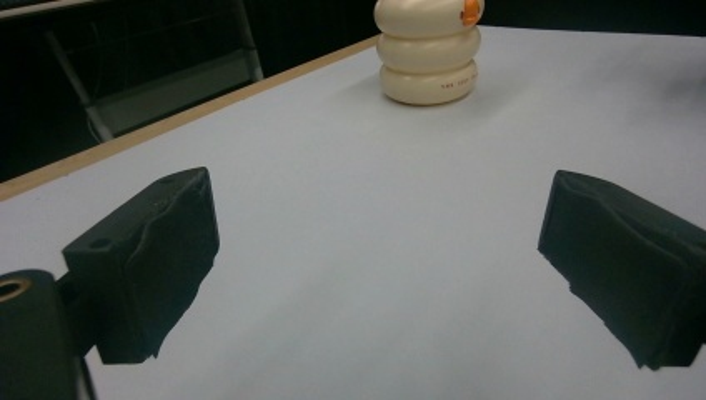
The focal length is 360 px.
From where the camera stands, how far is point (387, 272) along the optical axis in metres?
0.206

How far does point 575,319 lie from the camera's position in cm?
17.1

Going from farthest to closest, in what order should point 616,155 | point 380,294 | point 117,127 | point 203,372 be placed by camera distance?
point 117,127
point 616,155
point 380,294
point 203,372

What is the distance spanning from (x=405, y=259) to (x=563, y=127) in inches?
8.01

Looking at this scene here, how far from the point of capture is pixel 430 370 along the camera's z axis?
0.522 ft

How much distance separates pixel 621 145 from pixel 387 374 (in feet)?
0.844

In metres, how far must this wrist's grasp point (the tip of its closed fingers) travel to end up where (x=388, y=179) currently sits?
0.168

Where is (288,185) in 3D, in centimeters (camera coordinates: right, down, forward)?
(-5.1, -1.1, 28.6)

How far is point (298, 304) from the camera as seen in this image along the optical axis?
0.642 feet

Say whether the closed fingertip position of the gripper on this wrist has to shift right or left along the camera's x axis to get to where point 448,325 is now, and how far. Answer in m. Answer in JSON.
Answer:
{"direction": "right", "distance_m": 0.037}

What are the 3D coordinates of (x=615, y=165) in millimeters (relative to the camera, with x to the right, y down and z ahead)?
(190, -25, 260)

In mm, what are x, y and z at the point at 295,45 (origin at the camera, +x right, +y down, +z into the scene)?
(-378, -1013, 2365)

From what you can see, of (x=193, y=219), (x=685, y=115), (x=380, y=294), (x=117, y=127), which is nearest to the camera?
(x=193, y=219)

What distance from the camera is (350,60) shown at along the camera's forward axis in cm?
52.9

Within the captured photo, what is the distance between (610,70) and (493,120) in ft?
0.586

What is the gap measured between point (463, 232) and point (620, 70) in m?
0.320

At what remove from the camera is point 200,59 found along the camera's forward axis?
1799 mm

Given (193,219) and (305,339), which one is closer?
(193,219)

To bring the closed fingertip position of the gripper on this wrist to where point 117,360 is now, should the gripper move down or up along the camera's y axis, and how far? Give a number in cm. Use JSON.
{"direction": "down", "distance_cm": 2.9}

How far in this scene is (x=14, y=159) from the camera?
1576mm

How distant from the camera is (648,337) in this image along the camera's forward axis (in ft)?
0.223

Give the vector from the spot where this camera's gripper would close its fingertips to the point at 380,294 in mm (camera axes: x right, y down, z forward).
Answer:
(5, 49, 84)

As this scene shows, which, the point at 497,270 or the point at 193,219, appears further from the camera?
the point at 497,270

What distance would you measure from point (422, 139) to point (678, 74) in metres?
0.285

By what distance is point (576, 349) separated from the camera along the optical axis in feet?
0.524

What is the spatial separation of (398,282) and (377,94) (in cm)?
27.0
